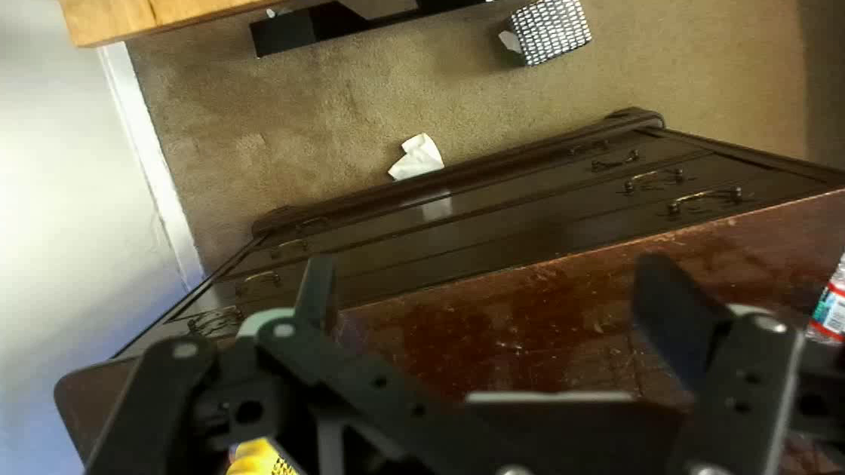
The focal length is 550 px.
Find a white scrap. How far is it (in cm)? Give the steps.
Pixel: (418, 157)
Edge pixels: (393, 163), (438, 149)
Apparent size = sqrt((438 - 393)^2 + (163 - 149)^2) = 47 px
True size: about 10.9 cm
Distance from the camera = focal length * true size / apparent size = 550 * 10.9 / 47 = 127.6 cm
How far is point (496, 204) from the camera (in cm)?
85.9
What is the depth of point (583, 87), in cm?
125.5
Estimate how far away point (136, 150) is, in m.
1.312
